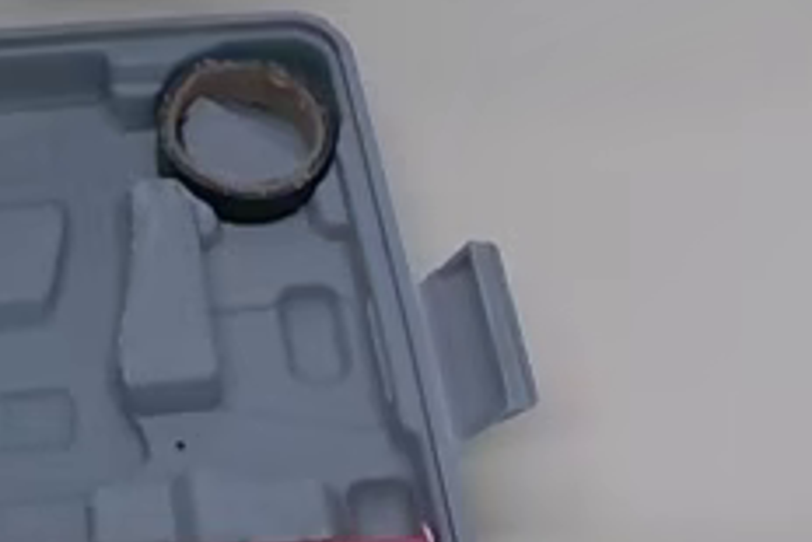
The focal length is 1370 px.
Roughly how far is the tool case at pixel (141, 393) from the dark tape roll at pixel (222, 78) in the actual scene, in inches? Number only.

3.3

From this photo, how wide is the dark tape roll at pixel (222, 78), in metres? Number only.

0.041

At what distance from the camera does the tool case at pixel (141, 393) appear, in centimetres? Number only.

28.3

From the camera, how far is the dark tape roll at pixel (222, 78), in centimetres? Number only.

32.4

